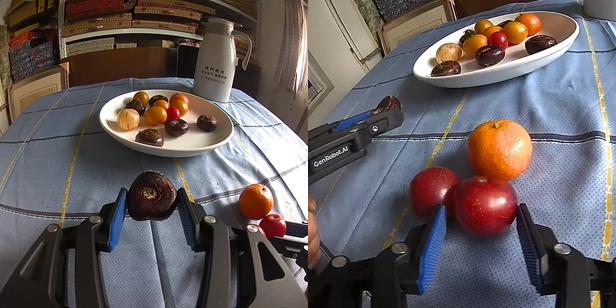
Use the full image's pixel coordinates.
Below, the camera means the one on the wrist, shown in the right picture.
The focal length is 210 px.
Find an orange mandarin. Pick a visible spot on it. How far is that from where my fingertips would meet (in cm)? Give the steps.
Where the fingertips would meet: pixel (484, 213), depth ≈ 12.9 cm
Orange mandarin: pixel (499, 150), depth ≈ 12.9 cm
Forward = object depth − fingertip depth = 12.9 − 12.9 = 0.0 cm
Right of the fingertips ≈ 1.0 cm
Down from the fingertips ≈ -4.0 cm
Straight-line distance = √(forward² + right² + down²) = √(0.0² + 1.0² + (-4.0)²) = 4.1 cm
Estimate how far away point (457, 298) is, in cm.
10.8
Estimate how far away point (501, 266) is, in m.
0.114
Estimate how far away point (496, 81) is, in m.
0.219
